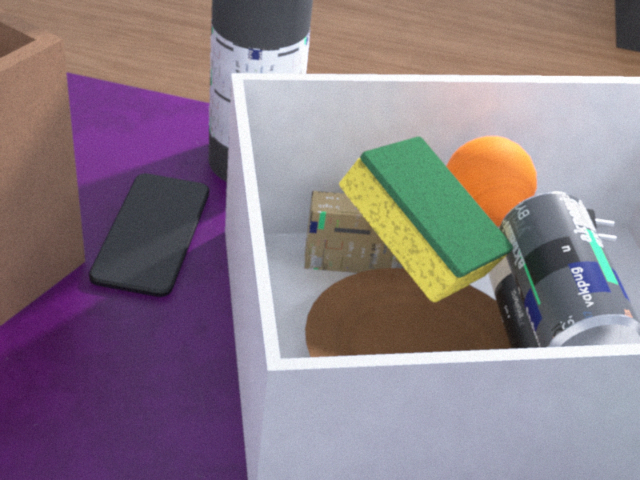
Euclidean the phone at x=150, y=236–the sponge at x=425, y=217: 30.0 centimeters
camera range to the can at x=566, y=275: 60.6 centimeters
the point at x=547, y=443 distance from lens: 61.1 centimeters
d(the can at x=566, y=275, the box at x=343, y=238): 23.5 centimeters
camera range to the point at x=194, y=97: 213.9 centimeters
